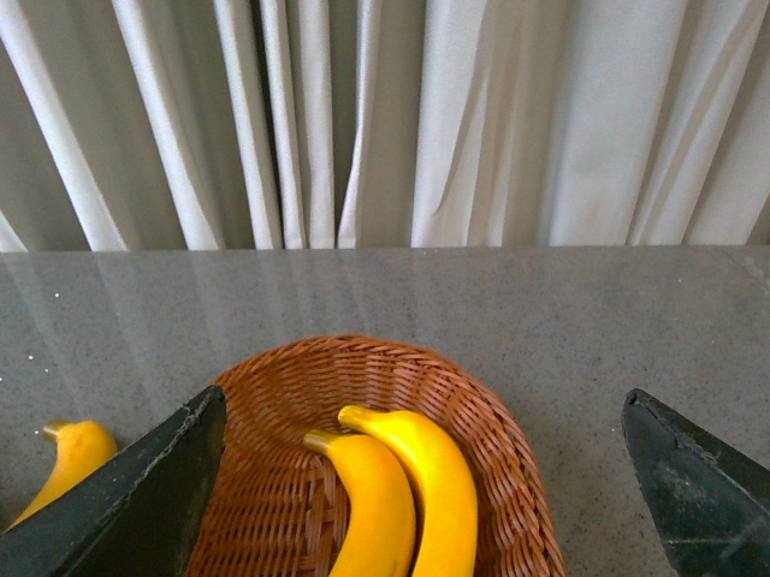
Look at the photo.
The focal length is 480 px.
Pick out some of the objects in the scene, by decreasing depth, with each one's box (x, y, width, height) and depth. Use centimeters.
white curtain: [0, 0, 770, 251], 58.1 cm
yellow banana: [11, 421, 106, 106], 33.0 cm
brown wicker basket: [188, 335, 377, 242], 30.9 cm
yellow banana: [338, 405, 140, 172], 28.1 cm
yellow banana: [303, 430, 113, 147], 25.1 cm

